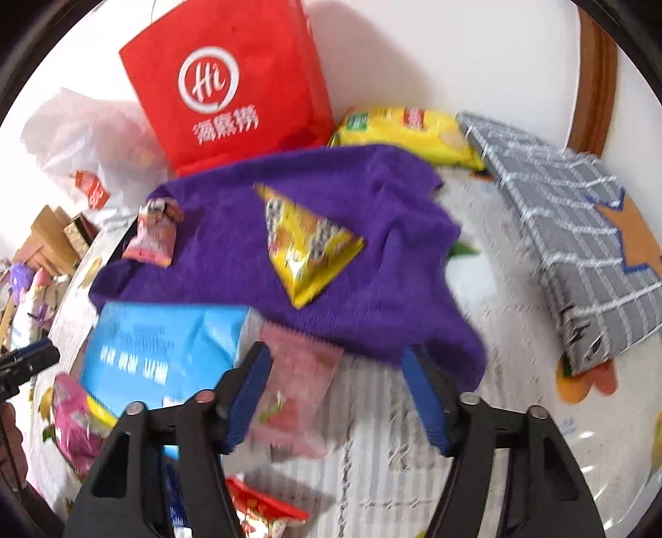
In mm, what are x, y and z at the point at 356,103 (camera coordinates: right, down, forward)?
(30, -266, 313)

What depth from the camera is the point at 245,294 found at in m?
0.20

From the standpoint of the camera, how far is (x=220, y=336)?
0.11 meters

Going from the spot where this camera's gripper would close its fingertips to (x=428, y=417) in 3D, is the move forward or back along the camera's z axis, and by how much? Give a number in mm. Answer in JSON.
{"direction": "back", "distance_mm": 53}

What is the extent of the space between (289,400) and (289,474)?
5.9 centimetres

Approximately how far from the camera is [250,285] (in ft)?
0.66

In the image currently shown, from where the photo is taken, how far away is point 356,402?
140 millimetres

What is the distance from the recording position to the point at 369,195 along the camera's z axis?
21.2 centimetres

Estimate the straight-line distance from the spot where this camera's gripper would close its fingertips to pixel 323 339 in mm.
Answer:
18

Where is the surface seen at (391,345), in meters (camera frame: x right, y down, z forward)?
(0.030, 0.034, 0.132)

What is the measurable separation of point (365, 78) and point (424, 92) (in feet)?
0.29

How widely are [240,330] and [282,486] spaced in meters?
0.10

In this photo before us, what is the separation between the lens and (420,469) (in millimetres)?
110

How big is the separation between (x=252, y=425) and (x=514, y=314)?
17.8 cm

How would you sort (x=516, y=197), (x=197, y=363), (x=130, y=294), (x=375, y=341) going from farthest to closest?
(x=130, y=294), (x=516, y=197), (x=375, y=341), (x=197, y=363)

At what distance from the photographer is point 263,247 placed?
0.22 meters

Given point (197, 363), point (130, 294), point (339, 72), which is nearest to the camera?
point (197, 363)

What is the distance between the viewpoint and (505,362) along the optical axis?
13.3cm

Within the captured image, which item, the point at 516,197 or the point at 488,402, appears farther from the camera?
the point at 516,197

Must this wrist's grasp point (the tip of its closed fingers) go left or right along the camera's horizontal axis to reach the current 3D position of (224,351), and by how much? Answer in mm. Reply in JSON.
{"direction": "left", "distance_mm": 54}

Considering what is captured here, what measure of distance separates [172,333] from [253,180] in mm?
231

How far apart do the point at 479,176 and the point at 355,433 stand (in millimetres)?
289

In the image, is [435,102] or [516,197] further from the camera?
[435,102]

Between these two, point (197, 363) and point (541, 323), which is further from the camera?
point (541, 323)

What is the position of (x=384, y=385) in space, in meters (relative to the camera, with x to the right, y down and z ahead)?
(0.029, 0.062, 0.144)

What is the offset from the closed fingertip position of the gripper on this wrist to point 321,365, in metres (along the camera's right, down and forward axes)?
(-0.009, 0.010, 0.009)

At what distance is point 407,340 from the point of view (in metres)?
0.13
